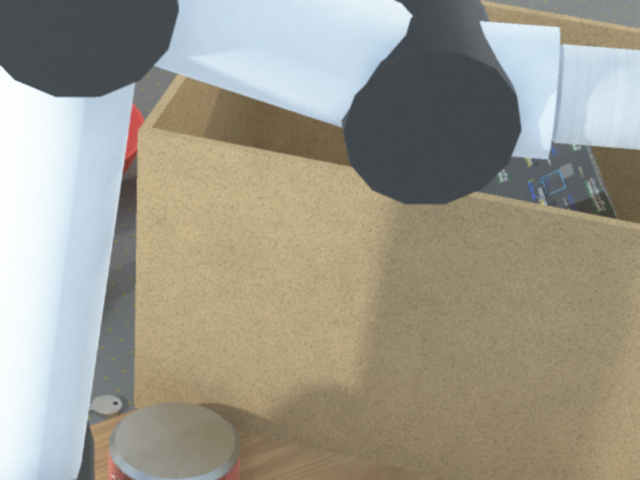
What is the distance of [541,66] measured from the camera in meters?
0.987

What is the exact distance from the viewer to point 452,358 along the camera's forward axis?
1241 mm

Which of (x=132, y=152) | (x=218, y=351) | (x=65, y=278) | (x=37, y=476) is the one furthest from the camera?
(x=132, y=152)

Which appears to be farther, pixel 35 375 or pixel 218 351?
pixel 218 351

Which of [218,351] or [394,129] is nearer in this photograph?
[394,129]

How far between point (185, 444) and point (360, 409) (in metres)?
0.119

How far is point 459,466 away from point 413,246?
171 millimetres

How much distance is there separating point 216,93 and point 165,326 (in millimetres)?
175

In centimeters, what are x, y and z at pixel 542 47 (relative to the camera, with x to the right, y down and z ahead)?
(11.3, -9.8, 99.3)

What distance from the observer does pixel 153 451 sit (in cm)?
124.3

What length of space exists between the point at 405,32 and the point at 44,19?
19.9 centimetres

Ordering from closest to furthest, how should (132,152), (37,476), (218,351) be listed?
(37,476) < (218,351) < (132,152)

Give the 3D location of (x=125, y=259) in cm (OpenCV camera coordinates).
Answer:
(-14.8, 1.5, 148.1)

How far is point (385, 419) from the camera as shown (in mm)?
1281

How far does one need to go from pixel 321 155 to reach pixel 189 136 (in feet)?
0.956

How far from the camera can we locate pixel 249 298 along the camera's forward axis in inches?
49.53

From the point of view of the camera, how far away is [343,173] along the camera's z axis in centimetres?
118.8

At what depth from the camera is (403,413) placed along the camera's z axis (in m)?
1.275

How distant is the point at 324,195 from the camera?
1200 millimetres

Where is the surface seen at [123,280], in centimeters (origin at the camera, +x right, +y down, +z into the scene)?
(-14.7, 3.0, 145.8)

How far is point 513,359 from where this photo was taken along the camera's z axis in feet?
4.030

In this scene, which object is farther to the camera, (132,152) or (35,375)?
(132,152)

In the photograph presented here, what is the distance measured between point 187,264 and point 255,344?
7.1cm
